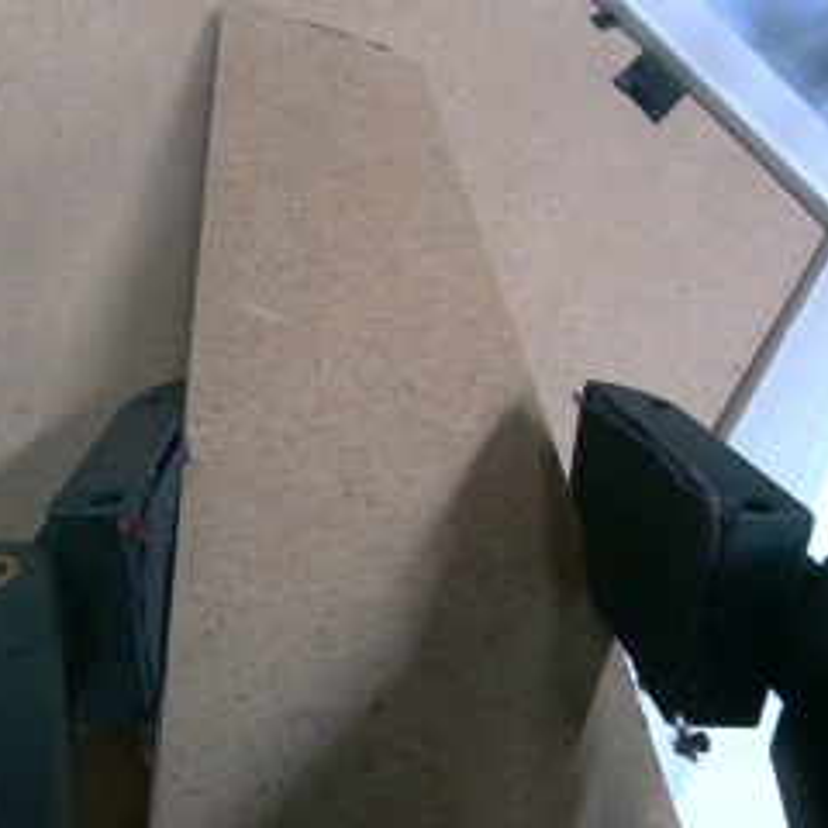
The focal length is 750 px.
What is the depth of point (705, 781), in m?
0.14
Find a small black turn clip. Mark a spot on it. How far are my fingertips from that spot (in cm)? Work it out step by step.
Where the fingertips would meet: pixel (388, 464), depth ~ 11.4 cm
Small black turn clip: pixel (643, 84), depth ~ 19.2 cm
Forward = object depth - fingertip depth = 19.2 - 11.4 = 7.8 cm
Right of the fingertips ~ 7.3 cm
Down from the fingertips ~ -9.3 cm
Straight-line distance = sqrt(forward**2 + right**2 + down**2) = sqrt(7.8**2 + 7.3**2 + (-9.3)**2) = 14.2 cm
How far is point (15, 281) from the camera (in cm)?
12.7
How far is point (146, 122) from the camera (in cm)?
13.9
